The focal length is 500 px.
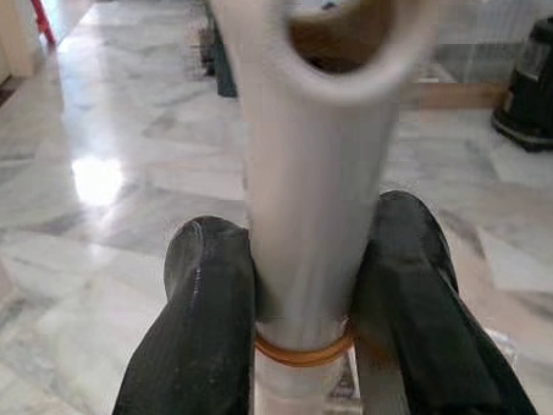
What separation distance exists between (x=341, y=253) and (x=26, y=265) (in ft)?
4.474

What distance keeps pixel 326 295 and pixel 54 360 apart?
3.597 ft

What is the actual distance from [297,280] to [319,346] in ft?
0.075

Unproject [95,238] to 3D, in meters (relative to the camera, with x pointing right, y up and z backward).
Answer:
(-0.498, -0.086, -1.355)

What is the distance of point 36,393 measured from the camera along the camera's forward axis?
961mm

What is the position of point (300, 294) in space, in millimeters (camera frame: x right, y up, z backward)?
(4, -15, -85)

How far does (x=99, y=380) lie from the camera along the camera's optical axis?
0.989 m

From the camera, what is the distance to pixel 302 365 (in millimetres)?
101

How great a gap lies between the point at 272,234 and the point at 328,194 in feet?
0.041

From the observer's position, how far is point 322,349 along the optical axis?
0.100 metres

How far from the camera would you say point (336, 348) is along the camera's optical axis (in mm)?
102

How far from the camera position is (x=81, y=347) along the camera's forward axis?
3.456ft

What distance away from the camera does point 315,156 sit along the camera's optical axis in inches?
2.64

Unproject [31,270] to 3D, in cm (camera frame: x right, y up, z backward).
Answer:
(-62.9, -16.1, -125.0)

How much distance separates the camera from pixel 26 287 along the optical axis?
1201 mm

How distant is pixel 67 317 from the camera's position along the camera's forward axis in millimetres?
1121
